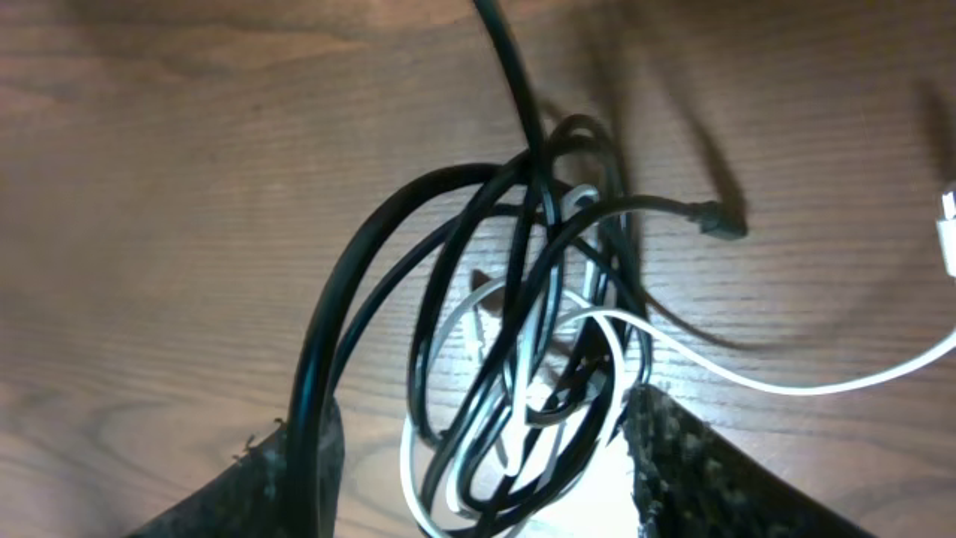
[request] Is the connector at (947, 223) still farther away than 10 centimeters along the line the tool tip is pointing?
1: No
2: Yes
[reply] 1
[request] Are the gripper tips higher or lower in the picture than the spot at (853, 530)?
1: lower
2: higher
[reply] 2
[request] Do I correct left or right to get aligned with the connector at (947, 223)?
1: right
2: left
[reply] 1
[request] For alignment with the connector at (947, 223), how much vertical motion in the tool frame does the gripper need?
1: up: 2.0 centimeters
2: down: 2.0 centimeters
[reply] 1
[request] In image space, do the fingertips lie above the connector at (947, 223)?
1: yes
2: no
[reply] 2
